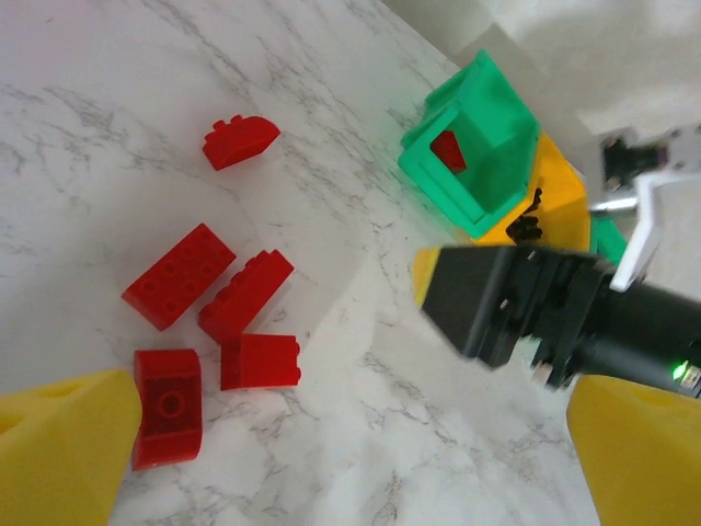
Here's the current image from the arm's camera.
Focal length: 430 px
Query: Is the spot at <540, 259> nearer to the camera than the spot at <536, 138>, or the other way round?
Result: The spot at <540, 259> is closest.
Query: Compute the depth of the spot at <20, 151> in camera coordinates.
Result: About 0.240 m from the camera.
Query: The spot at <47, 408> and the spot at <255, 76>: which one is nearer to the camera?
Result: The closer one is the spot at <47, 408>.
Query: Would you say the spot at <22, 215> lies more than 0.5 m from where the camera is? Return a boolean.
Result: False
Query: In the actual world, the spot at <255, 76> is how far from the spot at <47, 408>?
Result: About 0.348 m, straight-line.
